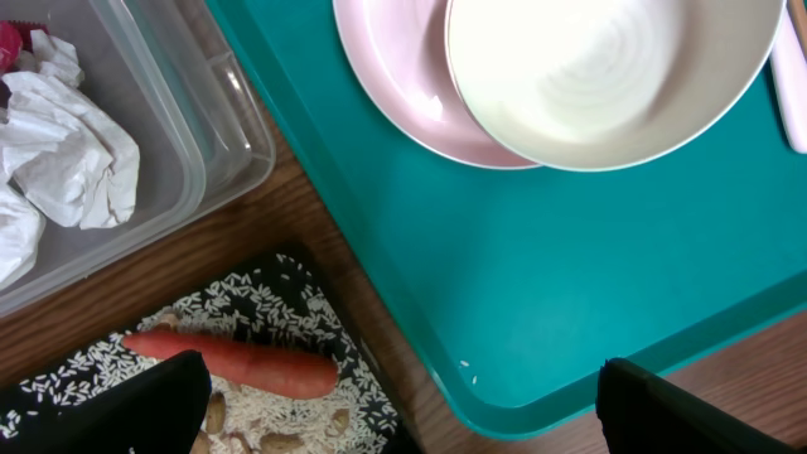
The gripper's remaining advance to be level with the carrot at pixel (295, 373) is 0.111 meters.
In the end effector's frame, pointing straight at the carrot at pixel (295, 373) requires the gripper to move down.
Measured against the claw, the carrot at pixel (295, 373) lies left.
